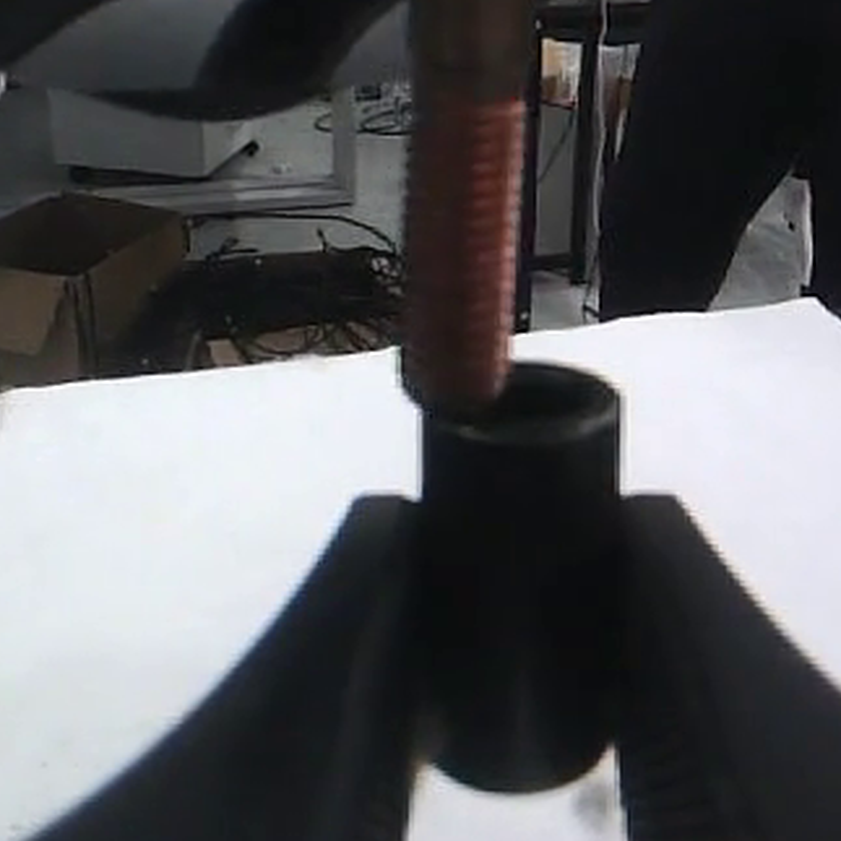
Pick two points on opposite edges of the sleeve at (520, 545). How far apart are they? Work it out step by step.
Physical span ~ 3.6 cm
Opposite edges: (507, 793), (531, 362)
Span in pixels = sqrt((531 - 507)**2 + (793 - 362)**2) = 432 px
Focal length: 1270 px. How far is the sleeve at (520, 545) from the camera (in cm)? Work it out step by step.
Depth = focal length * physical span / span in pixels = 1270 * 3.6 / 432 = 10.6 cm
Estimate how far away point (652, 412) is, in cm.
70.5
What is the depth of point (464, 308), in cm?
10.3
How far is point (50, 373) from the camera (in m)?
2.000
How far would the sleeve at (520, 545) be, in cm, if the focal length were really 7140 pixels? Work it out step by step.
Depth = focal length * physical span / span in pixels = 7140 * 3.6 / 432 = 59.5 cm
